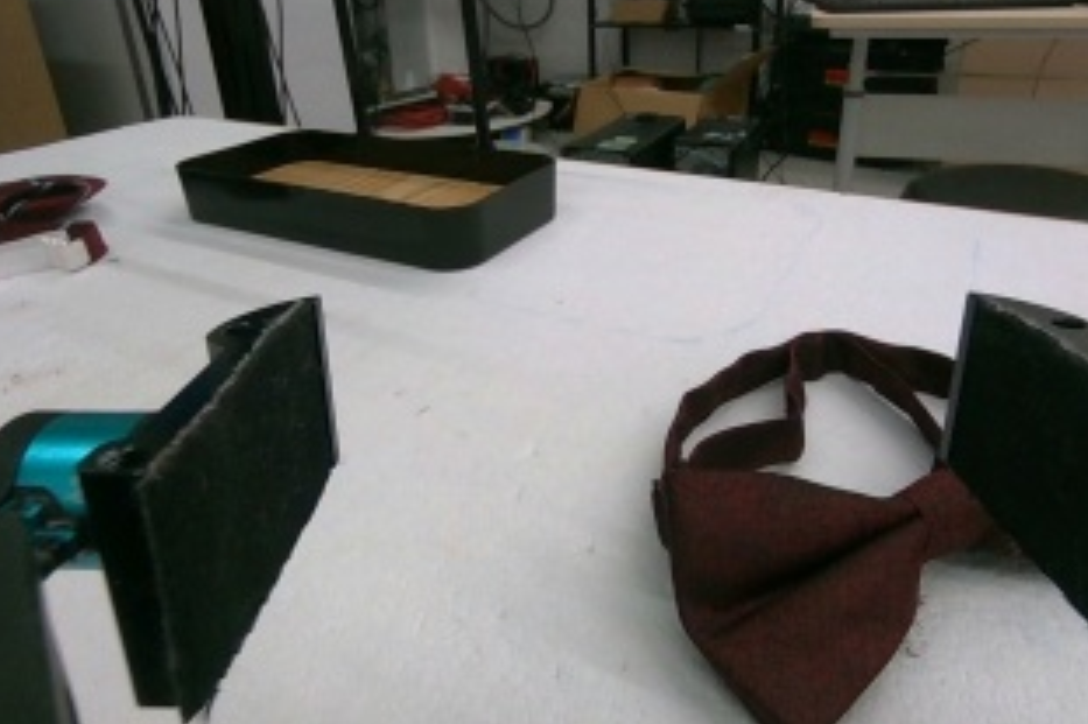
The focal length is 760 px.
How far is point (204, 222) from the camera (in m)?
0.416
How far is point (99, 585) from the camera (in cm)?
18.4
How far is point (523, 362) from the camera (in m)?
0.270
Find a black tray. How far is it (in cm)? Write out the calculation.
Pixel: (418, 180)
Opposite edges: (182, 187), (552, 211)
Size in the image = √((552 − 182)² + (211 − 187)²) = 371 px
Physical size ≈ 20.3 cm
Depth = focal length × physical size / size in the image = 760 × 20.3 / 371 = 41.6 cm
